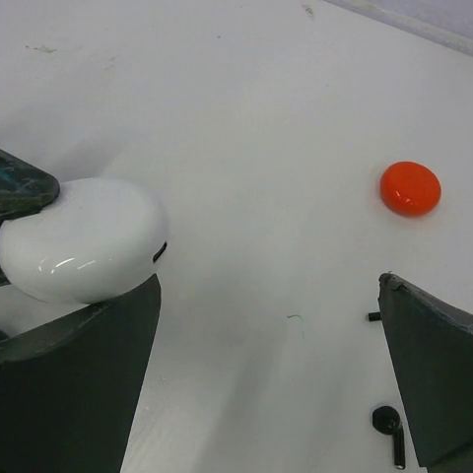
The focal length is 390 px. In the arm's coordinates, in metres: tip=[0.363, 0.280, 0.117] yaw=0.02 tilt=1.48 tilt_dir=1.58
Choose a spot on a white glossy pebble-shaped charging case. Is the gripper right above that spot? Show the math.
White glossy pebble-shaped charging case: pixel (83, 240)
Where the gripper would land: (251, 360)
Error right in the picture ~ -0.055 m
Error up in the picture ~ -0.012 m, ignoring height (the point only appears above the landing spot because of the viewpoint)
Picture right, in the arm's axes = (cos(yaw), sin(yaw)) = (cos(0.02), sin(0.02)) = (1.000, 0.020)
Picture up, in the arm's axes = (-sin(yaw), cos(yaw)) = (-0.020, 1.000)
Move = error right * picture right + error up * picture up = -0.055 * (1.000, 0.020) + (-0.012) * (-0.020, 1.000) = (-0.055, -0.013) m
Target = tip + move = (0.363, 0.280) + (-0.055, -0.013) = (0.308, 0.267) m
Length of the move = sqrt((-0.055)**2 + (-0.013)**2) = 0.057 m
Lined up (within 0.02 m)? 0.057 >= 0.02, so no
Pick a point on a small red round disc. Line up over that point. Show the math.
Small red round disc: pixel (411, 188)
Where the gripper would land: (251, 360)
Error right in the picture ~ 0.121 m
Error up in the picture ~ 0.131 m
Picture right, in the arm's axes = (cos(yaw), sin(yaw)) = (cos(0.02), sin(0.02)) = (1.000, 0.020)
Picture up, in the arm's axes = (-sin(yaw), cos(yaw)) = (-0.020, 1.000)
Move = error right * picture right + error up * picture up = 0.121 * (1.000, 0.020) + 0.131 * (-0.020, 1.000) = (0.118, 0.133) m
Target = tip + move = (0.363, 0.280) + (0.118, 0.133) = (0.481, 0.413) m
Length of the move = sqrt(0.118**2 + 0.133**2) = 0.178 m
Lined up before moving (within 0.02 m)? 0.178 >= 0.02, so no
